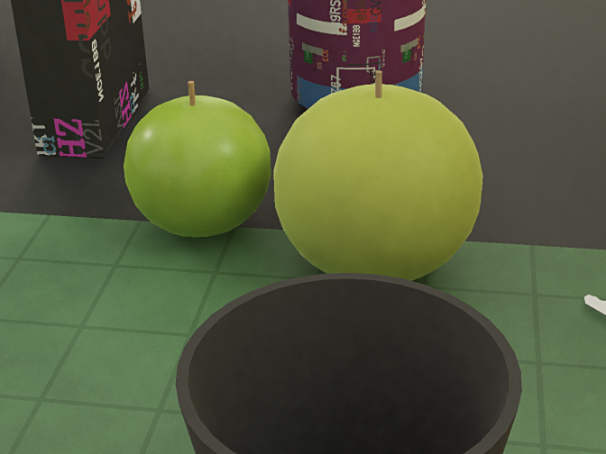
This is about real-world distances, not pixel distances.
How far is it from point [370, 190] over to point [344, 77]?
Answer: 6.9 inches
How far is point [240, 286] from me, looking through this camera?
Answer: 16.8 inches
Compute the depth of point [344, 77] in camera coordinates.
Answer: 21.2 inches
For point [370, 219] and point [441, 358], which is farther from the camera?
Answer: point [370, 219]
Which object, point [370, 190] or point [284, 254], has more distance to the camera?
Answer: point [284, 254]
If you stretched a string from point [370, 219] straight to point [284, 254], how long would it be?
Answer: 3.0 inches
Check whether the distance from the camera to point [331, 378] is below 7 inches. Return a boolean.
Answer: false
